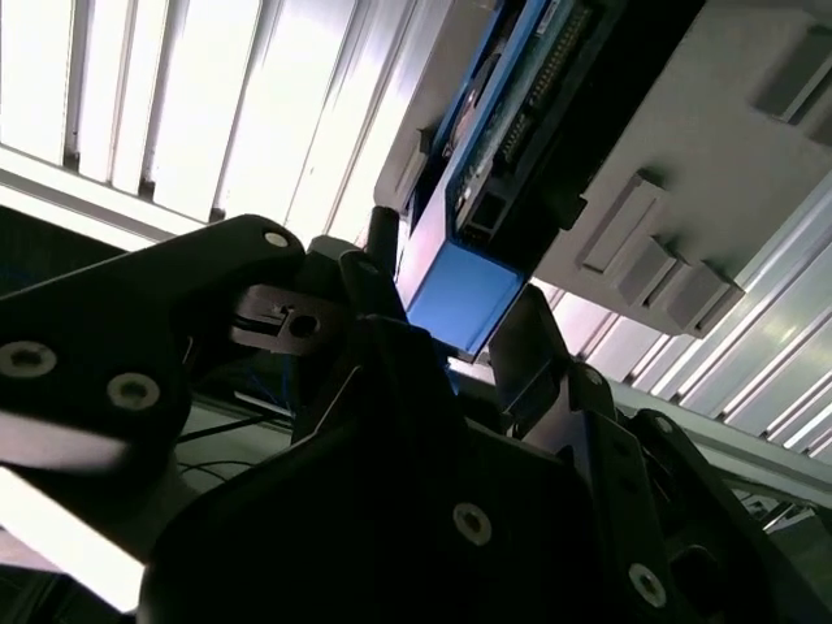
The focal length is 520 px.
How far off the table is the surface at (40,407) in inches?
8.8

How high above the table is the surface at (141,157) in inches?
0.0

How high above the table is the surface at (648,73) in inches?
5.9

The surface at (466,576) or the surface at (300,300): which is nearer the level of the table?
surface at (300,300)

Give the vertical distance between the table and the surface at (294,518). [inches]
8.9

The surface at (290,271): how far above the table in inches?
6.9

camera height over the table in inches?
10.4

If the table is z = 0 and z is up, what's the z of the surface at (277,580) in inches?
9.2

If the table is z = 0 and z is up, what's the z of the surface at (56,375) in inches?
8.6

